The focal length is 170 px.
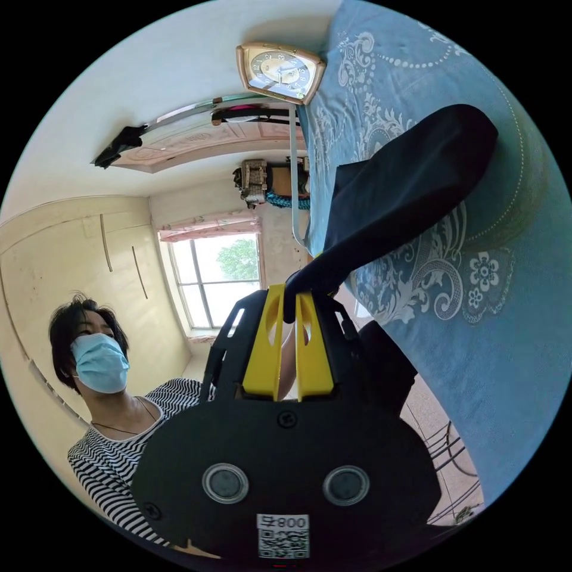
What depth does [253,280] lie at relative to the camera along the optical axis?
4242mm

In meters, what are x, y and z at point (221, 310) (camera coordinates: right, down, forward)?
(-1.970, 0.567, 4.688)

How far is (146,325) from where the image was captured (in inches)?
124.72

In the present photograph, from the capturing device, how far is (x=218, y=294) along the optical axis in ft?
14.600

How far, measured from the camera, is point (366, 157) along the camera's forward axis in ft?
1.097

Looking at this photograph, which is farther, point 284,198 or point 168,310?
point 168,310

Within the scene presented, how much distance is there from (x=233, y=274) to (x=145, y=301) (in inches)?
93.24

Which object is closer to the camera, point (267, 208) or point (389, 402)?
point (389, 402)

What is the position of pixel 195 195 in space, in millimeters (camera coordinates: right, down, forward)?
(-2091, -2126, 3047)

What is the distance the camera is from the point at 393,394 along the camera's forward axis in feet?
1.011

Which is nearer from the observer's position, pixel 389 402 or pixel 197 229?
pixel 389 402

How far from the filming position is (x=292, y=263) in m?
3.933

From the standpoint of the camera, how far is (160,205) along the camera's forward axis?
3.035 meters

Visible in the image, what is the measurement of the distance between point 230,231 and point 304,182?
193.4 cm

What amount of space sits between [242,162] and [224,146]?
459mm

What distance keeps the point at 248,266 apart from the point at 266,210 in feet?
4.642

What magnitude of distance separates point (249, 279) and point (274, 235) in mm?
1315

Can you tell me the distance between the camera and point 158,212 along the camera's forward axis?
10.180ft

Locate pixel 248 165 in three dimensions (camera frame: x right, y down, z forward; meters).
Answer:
(-0.620, -1.937, 2.121)

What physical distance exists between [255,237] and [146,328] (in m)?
3.481

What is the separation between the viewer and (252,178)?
2204mm

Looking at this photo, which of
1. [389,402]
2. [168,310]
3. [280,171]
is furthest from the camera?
[168,310]

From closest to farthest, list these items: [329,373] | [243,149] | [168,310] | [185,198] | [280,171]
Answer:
[329,373]
[243,149]
[280,171]
[185,198]
[168,310]
